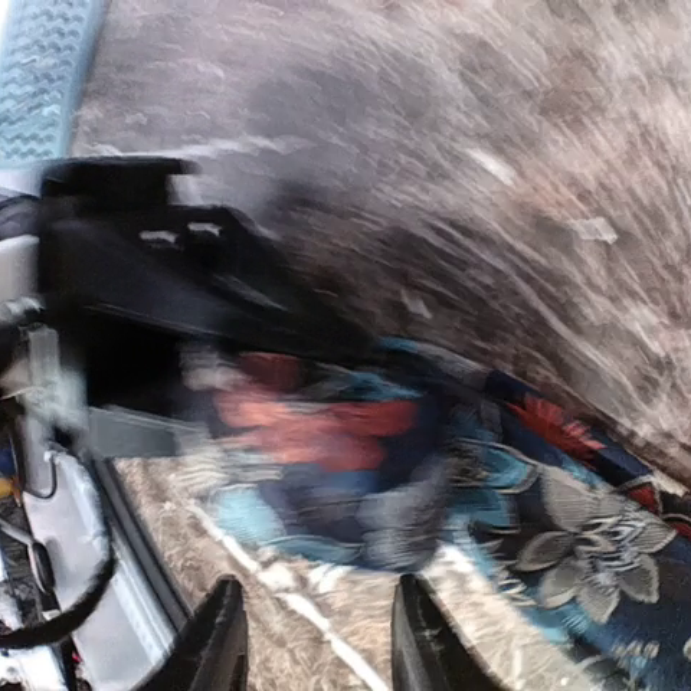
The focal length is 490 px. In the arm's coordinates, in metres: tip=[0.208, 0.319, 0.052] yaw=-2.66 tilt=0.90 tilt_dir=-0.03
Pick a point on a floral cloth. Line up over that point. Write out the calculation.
Floral cloth: at (412, 449)
Spot straight below the gripper: (440, 534)
Error right in the picture ~ 0.014 m, after correcting for the viewing angle (in raw pixels, the point is left of the landing spot)
Error up in the picture ~ 0.032 m
Picture right, in the arm's axes = (cos(yaw), sin(yaw)) = (cos(-2.66), sin(-2.66)) = (-0.886, -0.463)
Picture up, in the arm's axes = (-sin(yaw), cos(yaw)) = (0.463, -0.886)
Move = error right * picture right + error up * picture up = 0.014 * (-0.886, -0.463) + 0.032 * (0.463, -0.886) = (0.002, -0.035) m
Target = tip + move = (0.208, 0.319) + (0.002, -0.035) = (0.210, 0.284) m
Distance to move = sqrt(0.002**2 + (-0.035)**2) = 0.035 m
Lined up before moving (within 0.02 m)? 0.035 >= 0.02, so no
